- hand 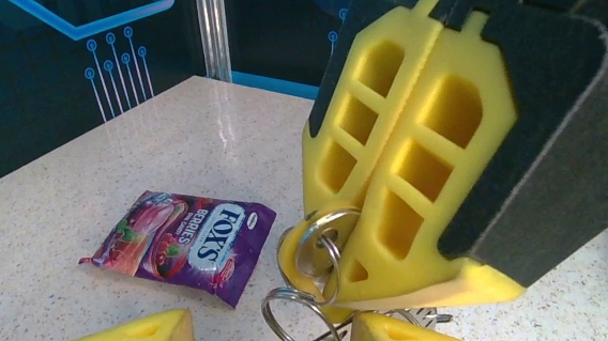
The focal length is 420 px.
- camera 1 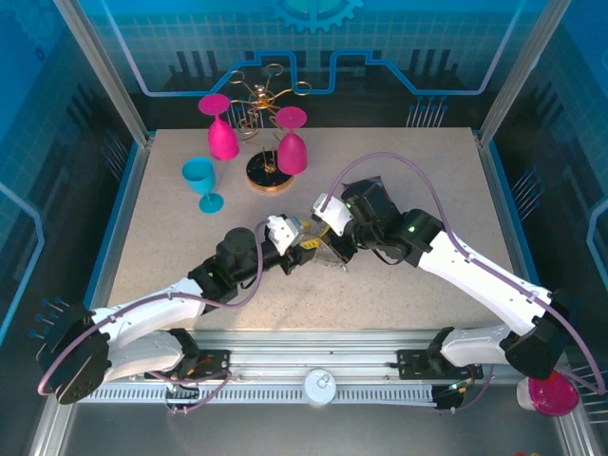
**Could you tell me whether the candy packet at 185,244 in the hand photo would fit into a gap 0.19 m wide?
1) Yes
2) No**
1)

